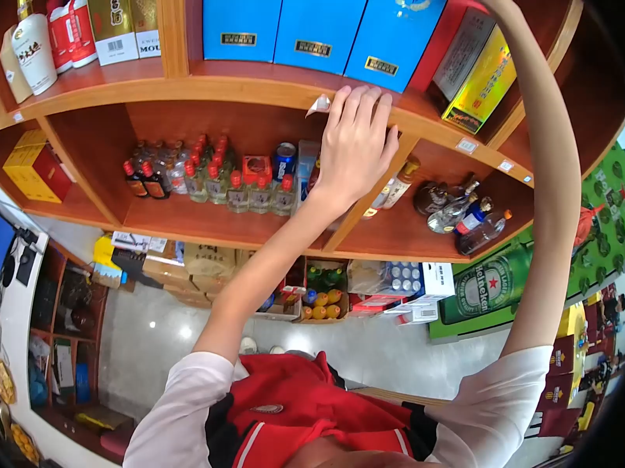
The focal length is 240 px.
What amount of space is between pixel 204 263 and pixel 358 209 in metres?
0.614

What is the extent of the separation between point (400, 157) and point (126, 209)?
30.05 inches

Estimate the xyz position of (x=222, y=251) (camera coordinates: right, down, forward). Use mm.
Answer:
(-351, 73, 890)

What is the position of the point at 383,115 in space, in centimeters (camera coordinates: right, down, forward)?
(8.8, -14.0, 25.4)

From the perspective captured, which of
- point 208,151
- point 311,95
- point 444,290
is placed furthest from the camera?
point 444,290

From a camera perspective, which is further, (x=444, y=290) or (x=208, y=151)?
(x=444, y=290)

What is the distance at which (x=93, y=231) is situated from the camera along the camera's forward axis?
172.3 cm

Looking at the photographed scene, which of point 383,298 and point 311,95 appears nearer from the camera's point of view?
point 311,95

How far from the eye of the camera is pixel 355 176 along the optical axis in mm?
294

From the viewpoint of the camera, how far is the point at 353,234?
804 millimetres

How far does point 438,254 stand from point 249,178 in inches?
28.49

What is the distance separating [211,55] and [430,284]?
1.318 metres

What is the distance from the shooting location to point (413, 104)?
0.971 ft

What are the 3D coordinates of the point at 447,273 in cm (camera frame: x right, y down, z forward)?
(78.8, 23.7, 122.7)

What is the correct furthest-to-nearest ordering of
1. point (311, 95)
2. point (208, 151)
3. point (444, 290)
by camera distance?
point (444, 290) → point (208, 151) → point (311, 95)

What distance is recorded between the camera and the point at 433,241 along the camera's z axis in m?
0.839

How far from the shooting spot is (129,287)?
1299mm

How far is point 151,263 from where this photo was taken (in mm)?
827

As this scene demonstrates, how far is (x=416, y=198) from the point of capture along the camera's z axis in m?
0.844

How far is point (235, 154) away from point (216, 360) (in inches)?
23.20

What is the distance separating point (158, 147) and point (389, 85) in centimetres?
64.9

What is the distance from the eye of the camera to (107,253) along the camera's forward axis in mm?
1100
